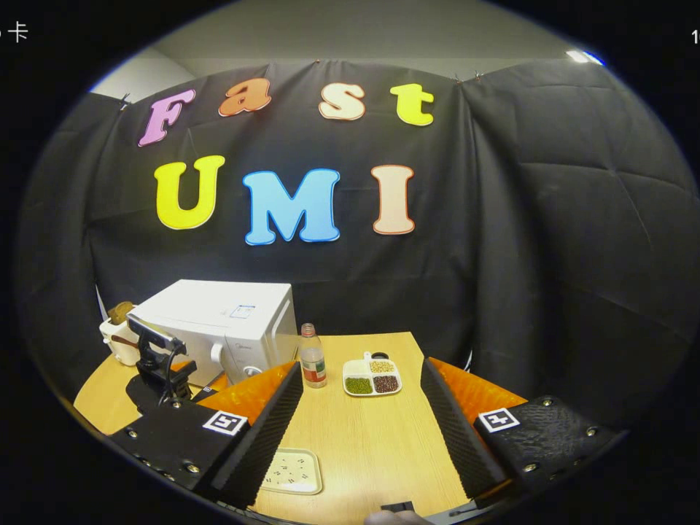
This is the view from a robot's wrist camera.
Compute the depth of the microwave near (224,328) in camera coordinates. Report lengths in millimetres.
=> Approx. 407 millimeters
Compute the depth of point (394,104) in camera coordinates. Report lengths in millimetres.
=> Approx. 752 millimeters
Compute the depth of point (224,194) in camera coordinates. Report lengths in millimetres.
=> Approx. 743 millimeters
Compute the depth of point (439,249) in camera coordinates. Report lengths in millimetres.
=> Approx. 885 millimeters
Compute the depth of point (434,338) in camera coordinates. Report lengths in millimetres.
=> Approx. 948 millimeters
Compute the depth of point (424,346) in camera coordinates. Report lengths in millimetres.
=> Approx. 955 millimeters
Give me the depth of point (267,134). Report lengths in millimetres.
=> Approx. 719 millimeters
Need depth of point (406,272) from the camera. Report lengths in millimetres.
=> Approx. 898 millimeters
